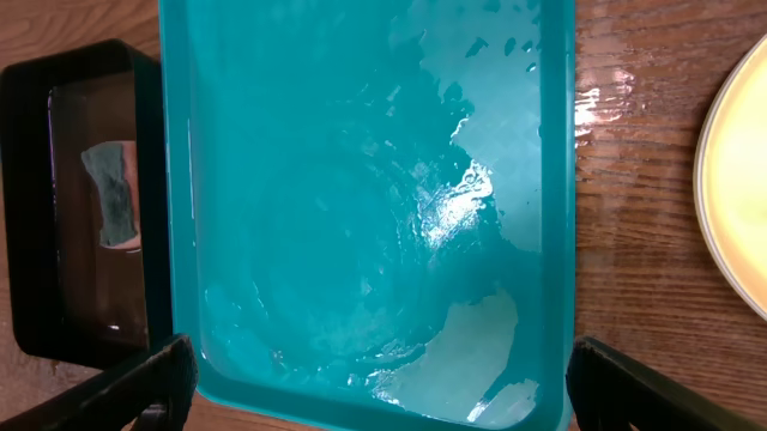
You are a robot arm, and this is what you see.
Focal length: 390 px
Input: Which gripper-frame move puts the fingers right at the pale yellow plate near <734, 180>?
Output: right 17.4 centimetres; up 0.7 centimetres; forward 10.9 centimetres
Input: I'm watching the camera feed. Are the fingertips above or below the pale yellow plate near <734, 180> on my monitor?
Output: below
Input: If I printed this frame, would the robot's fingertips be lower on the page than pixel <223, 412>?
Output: no
